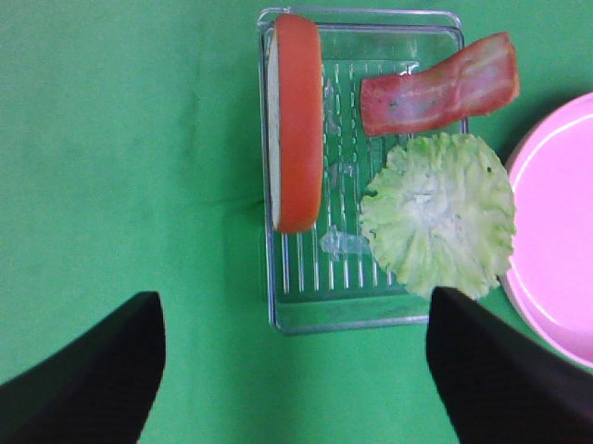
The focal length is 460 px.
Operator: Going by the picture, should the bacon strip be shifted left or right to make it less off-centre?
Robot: Left
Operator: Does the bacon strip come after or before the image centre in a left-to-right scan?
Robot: After
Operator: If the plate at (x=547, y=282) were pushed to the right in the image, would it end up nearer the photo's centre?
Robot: No
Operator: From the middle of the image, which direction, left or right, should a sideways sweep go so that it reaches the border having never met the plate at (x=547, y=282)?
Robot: Left
